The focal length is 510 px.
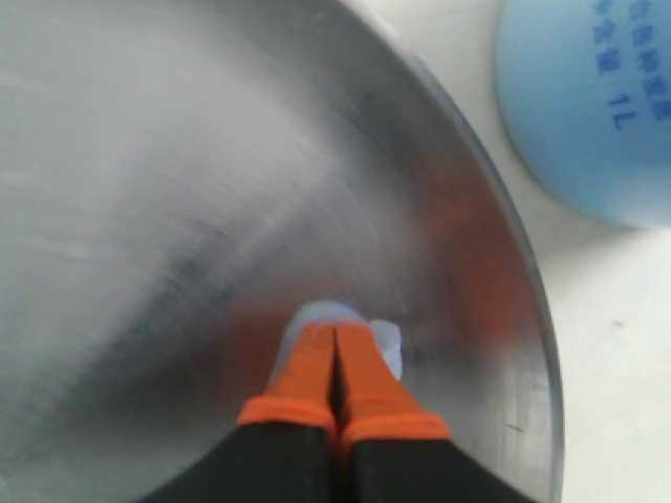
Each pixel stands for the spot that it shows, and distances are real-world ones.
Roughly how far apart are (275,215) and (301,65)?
0.107ft

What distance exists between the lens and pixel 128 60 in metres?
0.104

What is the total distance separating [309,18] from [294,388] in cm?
7.2

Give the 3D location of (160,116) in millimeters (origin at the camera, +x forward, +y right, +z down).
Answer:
(107, -35, -23)

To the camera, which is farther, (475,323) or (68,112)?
(475,323)

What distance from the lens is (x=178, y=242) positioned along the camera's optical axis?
0.111 m

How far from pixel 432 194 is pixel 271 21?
2.03 inches

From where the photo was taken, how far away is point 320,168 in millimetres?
116

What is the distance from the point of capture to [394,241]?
122 millimetres

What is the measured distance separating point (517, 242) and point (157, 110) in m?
0.086

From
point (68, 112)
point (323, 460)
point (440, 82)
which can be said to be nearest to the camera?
point (323, 460)

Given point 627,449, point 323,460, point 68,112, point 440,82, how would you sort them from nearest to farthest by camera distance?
1. point 323,460
2. point 68,112
3. point 440,82
4. point 627,449

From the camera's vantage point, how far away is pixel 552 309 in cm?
13.5

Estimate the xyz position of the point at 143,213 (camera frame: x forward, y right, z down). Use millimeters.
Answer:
(108, -40, -3)

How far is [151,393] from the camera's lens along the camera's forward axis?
0.112 meters

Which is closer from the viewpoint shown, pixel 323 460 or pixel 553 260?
pixel 323 460

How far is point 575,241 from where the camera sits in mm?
135

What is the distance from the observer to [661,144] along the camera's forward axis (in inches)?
3.60

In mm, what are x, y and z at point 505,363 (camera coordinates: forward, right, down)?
(126, 42, 33)

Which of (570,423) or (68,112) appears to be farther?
(570,423)

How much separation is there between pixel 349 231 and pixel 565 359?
69mm

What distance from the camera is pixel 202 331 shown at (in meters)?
0.114

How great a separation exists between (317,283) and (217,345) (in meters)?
0.026
